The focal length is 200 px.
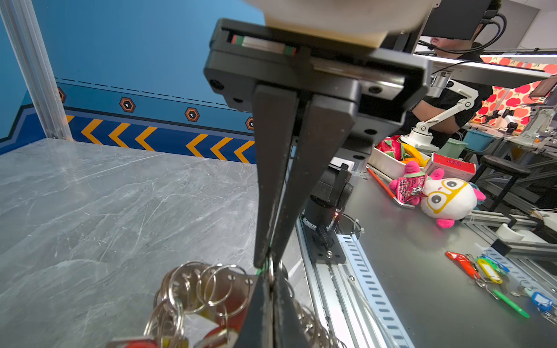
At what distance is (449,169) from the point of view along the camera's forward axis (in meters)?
0.582

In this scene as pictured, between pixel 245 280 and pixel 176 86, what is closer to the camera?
pixel 245 280

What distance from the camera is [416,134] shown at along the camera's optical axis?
1098 millimetres

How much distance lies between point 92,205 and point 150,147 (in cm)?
32.9

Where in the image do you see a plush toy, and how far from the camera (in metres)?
(446, 200), 0.530 metres

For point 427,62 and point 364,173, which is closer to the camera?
point 427,62

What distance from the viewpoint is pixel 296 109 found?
0.084 meters

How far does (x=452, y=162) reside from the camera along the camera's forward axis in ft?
1.982

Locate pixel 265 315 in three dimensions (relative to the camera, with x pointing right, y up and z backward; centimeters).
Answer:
(-0.5, -4.5, -6.7)

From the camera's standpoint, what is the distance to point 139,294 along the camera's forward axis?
0.866 ft

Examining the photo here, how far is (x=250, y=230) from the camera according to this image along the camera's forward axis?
0.403 meters

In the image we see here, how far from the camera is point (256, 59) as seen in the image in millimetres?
87

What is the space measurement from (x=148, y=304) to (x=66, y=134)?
0.679m

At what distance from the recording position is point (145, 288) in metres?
0.272

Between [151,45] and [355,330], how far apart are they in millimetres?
760

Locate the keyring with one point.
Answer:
(193, 283)

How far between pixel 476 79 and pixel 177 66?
37.73 inches

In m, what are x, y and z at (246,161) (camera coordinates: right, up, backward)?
(-0.122, 0.044, -0.717)

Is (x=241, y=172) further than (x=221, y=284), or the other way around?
(x=241, y=172)
